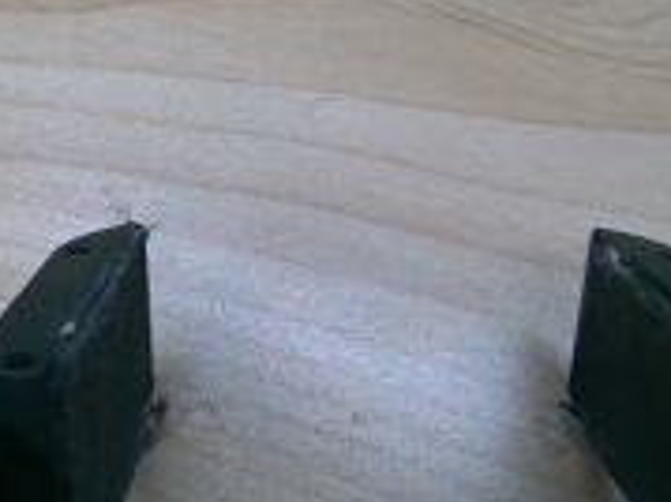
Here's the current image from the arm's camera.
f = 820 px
Report the depth value at pixel (163, 312).
A. 0.20 meters
B. 0.35 meters
C. 0.11 meters
D. 0.06 meters

C

What is the distance between the camera and pixel (477, 245)?
A. 0.21 meters
B. 0.12 meters
C. 0.37 meters

B

which one closer to camera, pixel (492, 16) or pixel (541, 297)?
A. pixel (541, 297)
B. pixel (492, 16)

A

